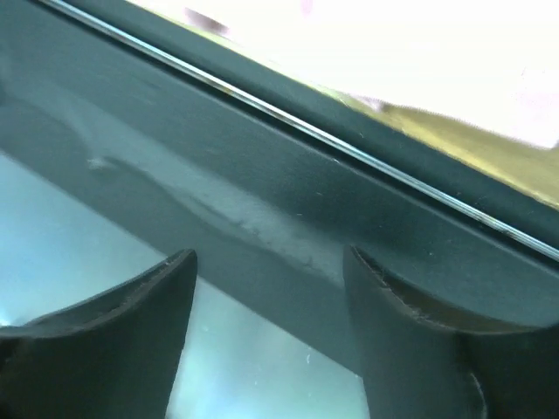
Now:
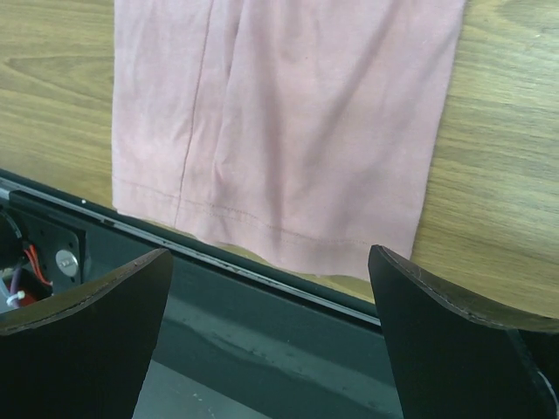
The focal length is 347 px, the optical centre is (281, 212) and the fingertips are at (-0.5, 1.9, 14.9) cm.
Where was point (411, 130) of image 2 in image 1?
out of view
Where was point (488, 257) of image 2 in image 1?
out of view
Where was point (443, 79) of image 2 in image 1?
out of view
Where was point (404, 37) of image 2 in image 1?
out of view
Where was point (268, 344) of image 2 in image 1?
[266, 215]
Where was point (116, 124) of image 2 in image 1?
out of view
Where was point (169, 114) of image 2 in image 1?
out of view
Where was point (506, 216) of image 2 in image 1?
out of view
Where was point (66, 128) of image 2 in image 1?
out of view
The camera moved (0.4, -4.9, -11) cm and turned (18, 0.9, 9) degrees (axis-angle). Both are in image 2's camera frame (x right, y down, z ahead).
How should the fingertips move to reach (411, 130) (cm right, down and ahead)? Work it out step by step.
Match in image 1: out of view, so can't triangulate
Depth ~ 20.1 cm
Right of the camera = (x - centre x) * depth / focal length = (411 - 281) * 20.1 / 347 = 7.5 cm
Down from the camera = (y - centre y) * depth / focal length = (130 - 212) * 20.1 / 347 = -4.7 cm
From the fingertips = (right, down, depth) - fingertips = (7.5, -4.7, 20.1) - (-0.5, 1.9, 14.9) = (8.0, -6.6, 5.2) cm
Is that point where the fingertips would close? no
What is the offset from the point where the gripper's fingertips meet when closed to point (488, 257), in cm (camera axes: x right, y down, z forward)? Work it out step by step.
Match in image 1: out of view, so can't triangulate
Depth ~ 20.5 cm
Right of the camera ~ 12.4 cm
Down from the camera ~ 2.8 cm
From the fingertips = (right, down, depth) - fingertips = (12.4, 2.8, 20.5) - (-0.5, 1.9, 14.9) = (12.9, 0.9, 5.6) cm
Is that point where the fingertips would close? no
